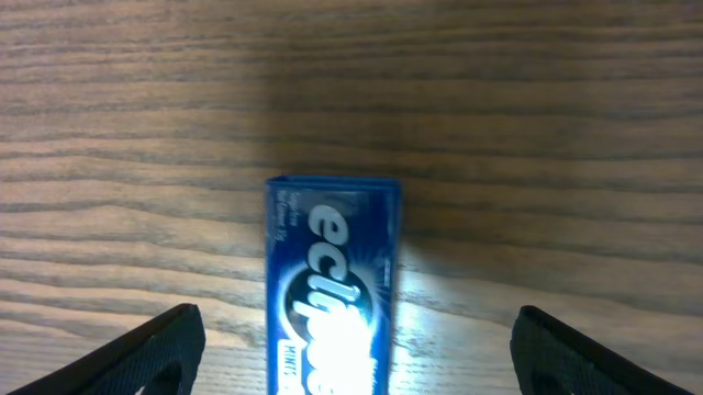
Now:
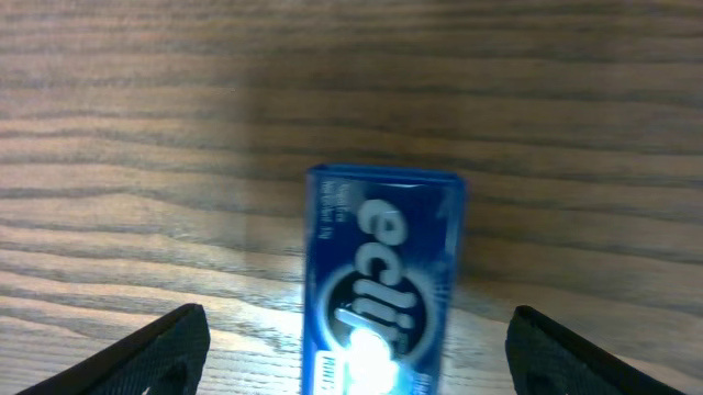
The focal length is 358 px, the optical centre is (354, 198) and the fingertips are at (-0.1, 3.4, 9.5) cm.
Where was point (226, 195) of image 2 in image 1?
[203, 205]
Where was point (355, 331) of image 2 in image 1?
[310, 322]
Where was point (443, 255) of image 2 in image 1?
[382, 252]
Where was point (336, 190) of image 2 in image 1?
[289, 198]
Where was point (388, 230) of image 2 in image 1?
[333, 232]
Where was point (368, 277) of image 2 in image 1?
[319, 273]
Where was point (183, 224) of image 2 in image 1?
[166, 232]
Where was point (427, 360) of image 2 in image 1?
[374, 346]
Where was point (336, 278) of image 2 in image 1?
[292, 274]
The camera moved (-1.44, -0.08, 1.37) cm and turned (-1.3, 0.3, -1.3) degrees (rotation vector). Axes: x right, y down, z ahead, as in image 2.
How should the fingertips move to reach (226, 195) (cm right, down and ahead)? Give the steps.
Same point in image 1: (203, 205)
Lens distortion: small
Corrected for the turn = (203, 205) rotated by (1.3, -0.3, 1.3) degrees = (201, 193)
Parallax in x = 201 − 226 = -25 px
Pixels from centre = 201 − 354 = -153 px
Depth = (focal length × move right − pixels from centre × move ahead) ÷ parallax = (358 × (-1.44) − (-153) × 1.37) ÷ (-25) = (-515.52 − (-209.61)) ÷ (-25) = -305.91 ÷ (-25) = 12.2 cm
Right of the camera = (x − centre x) × depth ÷ focal length = (226 − 354) × 12.2 ÷ 358 = -4.4 cm
Down from the camera = (y − centre y) × depth ÷ focal length = (195 − 198) × 12.2 ÷ 358 = -0.1 cm
From the fingertips = (right, down, depth) − fingertips = (-4.4, -0.1, 12.2) − (-0.1, 3.4, 9.5) = (-4.3, -3.5, 2.7) cm
Would the fingertips close on that exact spot? no
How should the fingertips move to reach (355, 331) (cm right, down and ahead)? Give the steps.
Same point in image 1: (310, 322)
Lens distortion: small
Corrected for the turn = (310, 322) rotated by (1.3, -0.3, 1.3) degrees = (306, 312)
Parallax in x = 306 − 355 = -49 px
Pixels from centre = 306 − 354 = -48 px
Depth = (focal length × move right − pixels from centre × move ahead) ÷ parallax = (358 × (-1.44) − (-48) × 1.37) ÷ (-49) = (-515.52 − (-65.76)) ÷ (-49) = -449.76 ÷ (-49) = 9.2 cm
Right of the camera = (x − centre x) × depth ÷ focal length = (355 − 354) × 9.2 ÷ 358 = 0.0 cm
Down from the camera = (y − centre y) × depth ÷ focal length = (331 − 198) × 9.2 ÷ 358 = 3.4 cm
From the fingertips = (right, down, depth) − fingertips = (0.0, 3.4, 9.2) − (-0.1, 3.4, 9.5) = (0.1, 0.0, -0.3) cm
Would the fingertips close on that exact spot? yes
